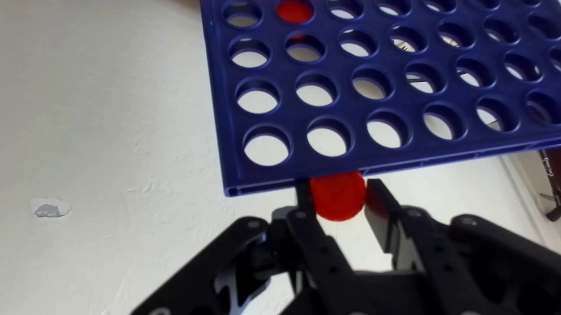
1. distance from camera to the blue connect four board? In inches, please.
Roughly 7.9 inches.
